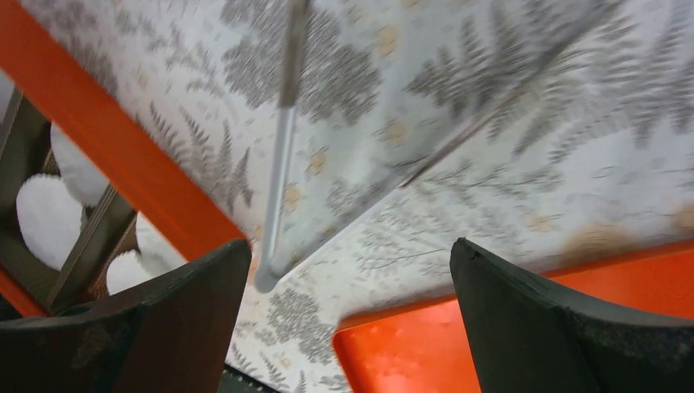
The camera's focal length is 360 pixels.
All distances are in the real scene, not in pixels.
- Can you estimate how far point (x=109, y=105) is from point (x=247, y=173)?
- Roughly 5.3in in a straight line.
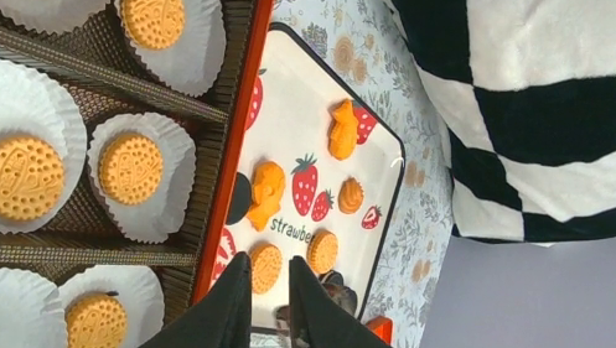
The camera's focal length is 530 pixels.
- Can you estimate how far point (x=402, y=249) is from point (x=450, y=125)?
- Roughly 7.8in in a straight line.
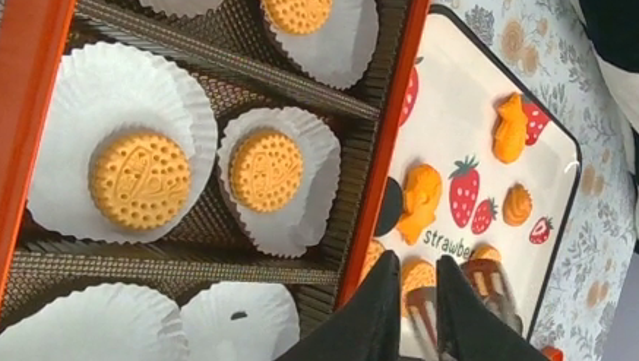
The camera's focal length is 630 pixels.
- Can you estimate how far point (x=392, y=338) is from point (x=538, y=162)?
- Roughly 21.8in in a straight line.
